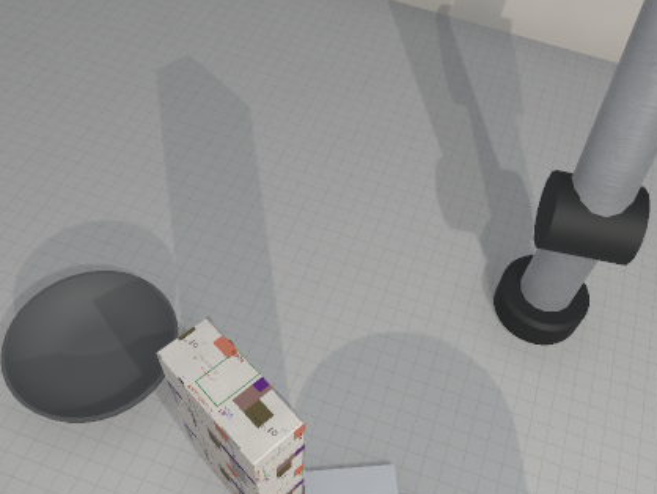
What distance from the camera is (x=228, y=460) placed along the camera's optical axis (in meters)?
0.416

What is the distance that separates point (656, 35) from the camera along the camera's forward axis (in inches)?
15.61

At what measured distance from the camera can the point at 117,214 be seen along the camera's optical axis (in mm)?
668

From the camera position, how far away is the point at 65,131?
28.72 inches

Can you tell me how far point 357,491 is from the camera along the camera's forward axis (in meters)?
0.509

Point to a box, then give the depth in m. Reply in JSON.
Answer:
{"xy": [238, 422], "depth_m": 0.368}

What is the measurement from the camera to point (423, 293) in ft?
2.061

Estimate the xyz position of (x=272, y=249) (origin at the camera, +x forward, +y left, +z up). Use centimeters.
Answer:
(65.1, 5.4, -0.3)

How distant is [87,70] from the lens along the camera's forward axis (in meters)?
0.787

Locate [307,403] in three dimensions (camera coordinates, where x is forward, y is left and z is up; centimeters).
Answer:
(56.0, 1.8, -13.3)

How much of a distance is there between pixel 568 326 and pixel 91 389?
0.413 meters

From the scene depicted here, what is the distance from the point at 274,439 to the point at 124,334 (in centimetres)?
27.1

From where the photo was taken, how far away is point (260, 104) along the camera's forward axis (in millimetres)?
767

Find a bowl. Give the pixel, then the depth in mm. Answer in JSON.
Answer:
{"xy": [88, 346], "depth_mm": 579}
